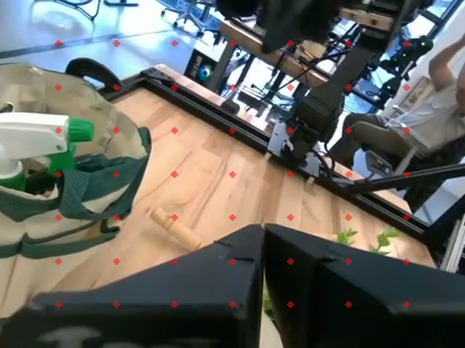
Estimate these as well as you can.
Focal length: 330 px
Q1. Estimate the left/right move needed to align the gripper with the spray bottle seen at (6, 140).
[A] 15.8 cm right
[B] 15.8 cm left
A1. [B] 15.8 cm left

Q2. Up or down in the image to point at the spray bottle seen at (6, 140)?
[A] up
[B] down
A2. [A] up

